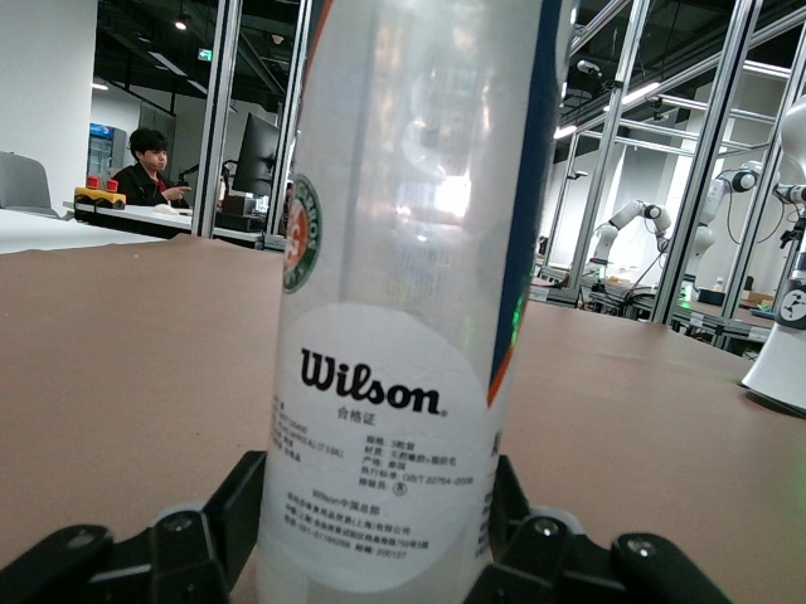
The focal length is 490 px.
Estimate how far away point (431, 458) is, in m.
0.12
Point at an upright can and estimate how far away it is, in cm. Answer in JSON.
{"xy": [403, 291], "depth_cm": 11.5}
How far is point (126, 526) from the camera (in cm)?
18.0
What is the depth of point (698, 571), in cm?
9.6
